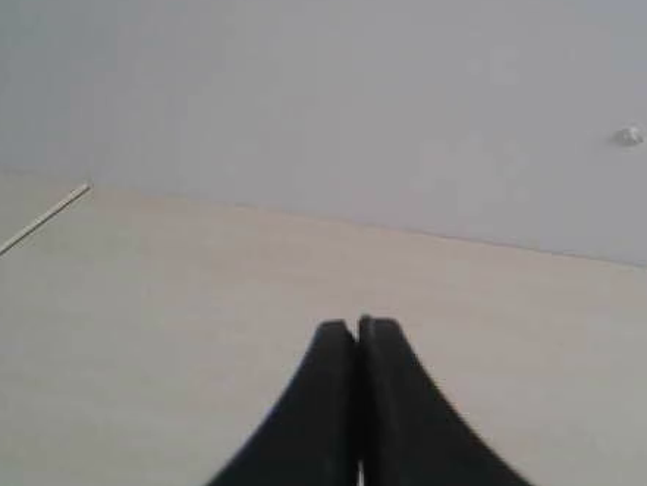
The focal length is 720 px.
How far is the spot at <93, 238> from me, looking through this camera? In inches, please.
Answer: 26.3 inches
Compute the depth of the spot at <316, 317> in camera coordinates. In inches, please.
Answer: 22.6 inches
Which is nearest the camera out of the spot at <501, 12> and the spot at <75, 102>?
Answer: the spot at <501, 12>
